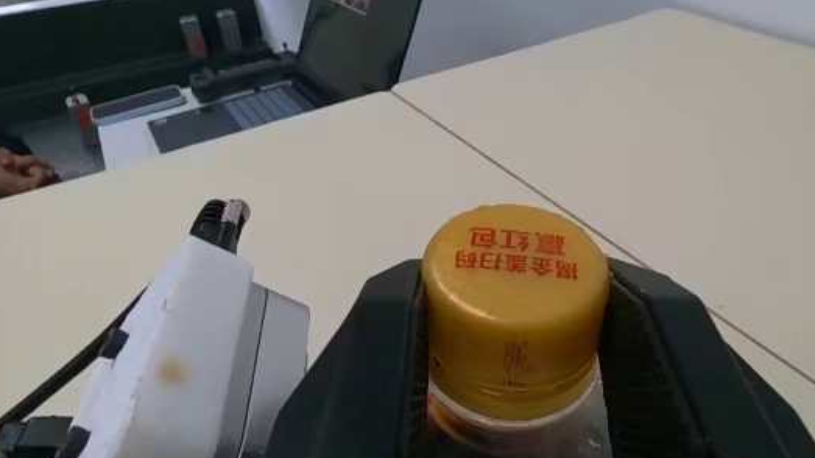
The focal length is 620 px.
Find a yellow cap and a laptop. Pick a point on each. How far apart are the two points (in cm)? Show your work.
Yellow cap: at (513, 274), depth ≈ 8.6 cm
Laptop: at (365, 5), depth ≈ 89.2 cm
Gap in the image plane ≈ 34.8 cm
Depth gap = 89.2 − 8.6 = 80.6 cm
Total distance = √(gap in the image plane² + depth gap²) = √(34.8² + 80.6²) = 87.8 cm
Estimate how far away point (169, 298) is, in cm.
9.9
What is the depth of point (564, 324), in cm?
8.0
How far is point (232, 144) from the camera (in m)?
0.548
